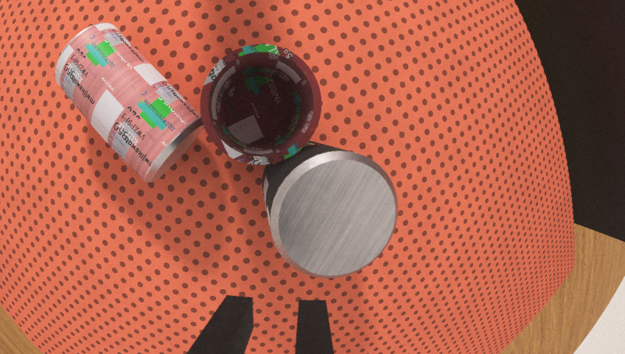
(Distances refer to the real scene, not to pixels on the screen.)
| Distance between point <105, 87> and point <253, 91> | 120 millimeters |
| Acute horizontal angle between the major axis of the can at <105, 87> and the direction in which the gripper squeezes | 44 deg |
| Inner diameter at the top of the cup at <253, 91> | 62 millimeters |
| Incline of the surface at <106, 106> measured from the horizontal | 9 deg |
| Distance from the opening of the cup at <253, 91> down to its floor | 77 millimeters |
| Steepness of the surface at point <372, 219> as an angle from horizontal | 0 deg |
